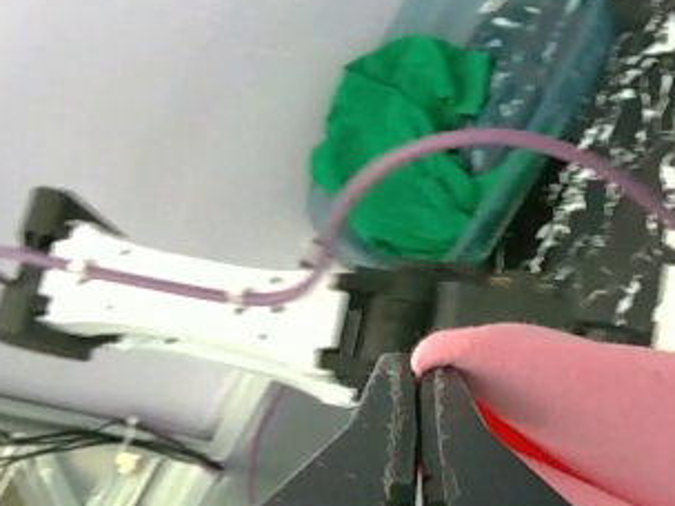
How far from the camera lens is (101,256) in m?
0.54

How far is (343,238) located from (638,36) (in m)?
0.34

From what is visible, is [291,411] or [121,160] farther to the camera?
[291,411]

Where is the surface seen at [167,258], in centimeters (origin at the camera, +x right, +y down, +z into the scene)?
(-10.1, 0.3, 53.7)

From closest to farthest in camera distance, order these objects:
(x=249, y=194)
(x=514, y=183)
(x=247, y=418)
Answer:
(x=514, y=183) < (x=249, y=194) < (x=247, y=418)

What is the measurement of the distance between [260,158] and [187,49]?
142 millimetres

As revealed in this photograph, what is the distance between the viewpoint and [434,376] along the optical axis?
13.4 centimetres

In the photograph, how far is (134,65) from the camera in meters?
0.83

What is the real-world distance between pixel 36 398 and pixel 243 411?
0.725ft

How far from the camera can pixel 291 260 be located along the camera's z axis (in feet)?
3.31

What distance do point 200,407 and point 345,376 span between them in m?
0.57

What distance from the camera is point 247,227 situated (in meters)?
0.96

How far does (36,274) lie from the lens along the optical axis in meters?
0.54

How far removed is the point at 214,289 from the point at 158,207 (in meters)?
0.40

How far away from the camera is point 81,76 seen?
811mm

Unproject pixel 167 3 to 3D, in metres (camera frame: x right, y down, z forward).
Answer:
(-0.154, -0.229, 0.820)

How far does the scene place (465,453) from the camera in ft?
0.33

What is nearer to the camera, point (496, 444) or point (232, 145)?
point (496, 444)

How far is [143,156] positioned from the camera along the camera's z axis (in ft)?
2.86

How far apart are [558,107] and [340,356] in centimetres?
39.7

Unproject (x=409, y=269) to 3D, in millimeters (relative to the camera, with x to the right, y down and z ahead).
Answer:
(42, 10, 500)

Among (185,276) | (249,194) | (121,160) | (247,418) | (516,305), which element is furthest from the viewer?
(247,418)

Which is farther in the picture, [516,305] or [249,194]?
[249,194]
